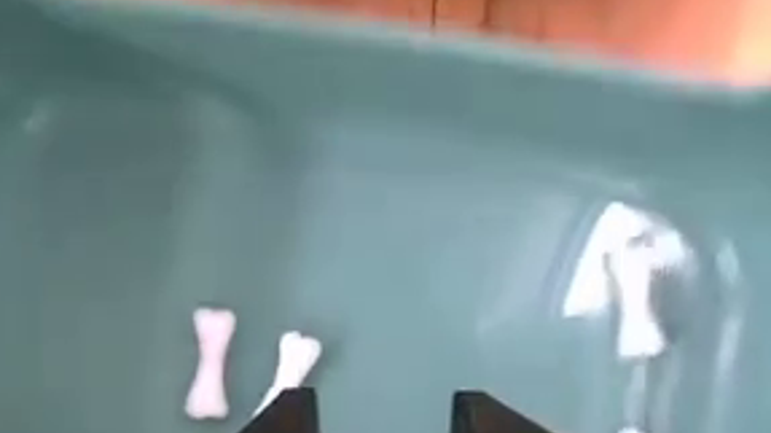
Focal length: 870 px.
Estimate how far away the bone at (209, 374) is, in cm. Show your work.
Actual span ≈ 2.5 cm
Edge pixels: (205, 419), (215, 309)
Span in the image = √((215 − 205)² + (419 − 309)²) = 110 px
Distance from the camera = focal length × actual span / span in the image = 870 × 2.5 / 110 = 19.8 cm
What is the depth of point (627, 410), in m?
0.196
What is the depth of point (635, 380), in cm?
19.6
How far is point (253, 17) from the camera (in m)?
0.153
